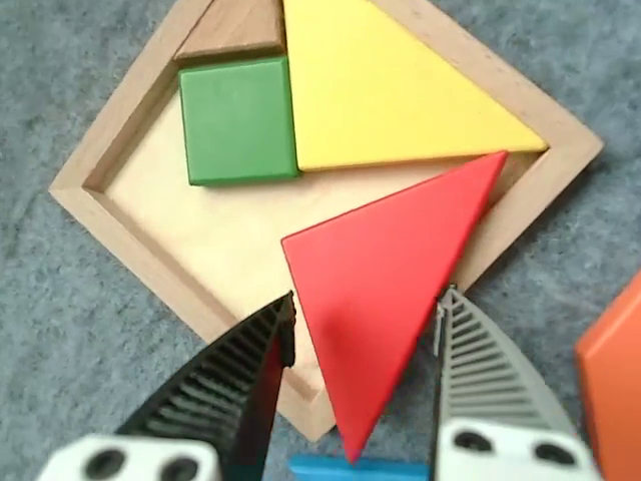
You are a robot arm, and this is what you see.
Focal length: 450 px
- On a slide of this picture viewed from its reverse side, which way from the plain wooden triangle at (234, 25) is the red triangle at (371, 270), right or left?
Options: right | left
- left
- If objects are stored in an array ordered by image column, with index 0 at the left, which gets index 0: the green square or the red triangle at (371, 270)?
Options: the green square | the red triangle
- the green square
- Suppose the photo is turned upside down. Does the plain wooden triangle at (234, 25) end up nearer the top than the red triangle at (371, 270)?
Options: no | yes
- no
